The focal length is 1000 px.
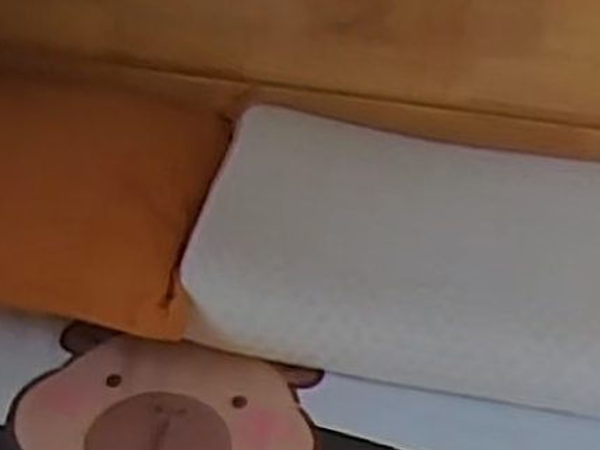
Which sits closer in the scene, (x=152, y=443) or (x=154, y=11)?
(x=152, y=443)

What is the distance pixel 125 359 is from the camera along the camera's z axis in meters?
0.783

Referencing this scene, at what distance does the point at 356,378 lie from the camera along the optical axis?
79.3 centimetres

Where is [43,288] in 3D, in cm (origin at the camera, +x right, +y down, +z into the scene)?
(-19.0, 4.7, 74.7)

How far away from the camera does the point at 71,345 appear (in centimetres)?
80.7

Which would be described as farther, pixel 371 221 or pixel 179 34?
pixel 179 34

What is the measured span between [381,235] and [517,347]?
0.460 feet

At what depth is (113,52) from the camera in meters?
0.947

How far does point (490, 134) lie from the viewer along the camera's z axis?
95.2 centimetres

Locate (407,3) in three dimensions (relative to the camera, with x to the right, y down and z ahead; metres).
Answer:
(0.095, -0.196, 0.883)

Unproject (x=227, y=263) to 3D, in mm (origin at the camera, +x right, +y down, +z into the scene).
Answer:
(-56, 29, 769)

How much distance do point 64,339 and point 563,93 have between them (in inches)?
19.35

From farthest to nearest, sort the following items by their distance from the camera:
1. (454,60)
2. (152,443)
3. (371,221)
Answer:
(454,60) > (371,221) > (152,443)

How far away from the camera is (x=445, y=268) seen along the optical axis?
78.8 centimetres

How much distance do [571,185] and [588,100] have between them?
0.289 ft

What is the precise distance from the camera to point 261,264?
0.771 meters

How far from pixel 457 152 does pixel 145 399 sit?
1.182 ft

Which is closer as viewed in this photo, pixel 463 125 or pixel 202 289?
pixel 202 289

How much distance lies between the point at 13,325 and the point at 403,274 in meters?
0.314

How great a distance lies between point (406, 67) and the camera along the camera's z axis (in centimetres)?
91.3

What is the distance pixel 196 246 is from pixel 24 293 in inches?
5.22

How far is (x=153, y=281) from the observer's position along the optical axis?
2.513 feet

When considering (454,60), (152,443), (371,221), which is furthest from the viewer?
(454,60)
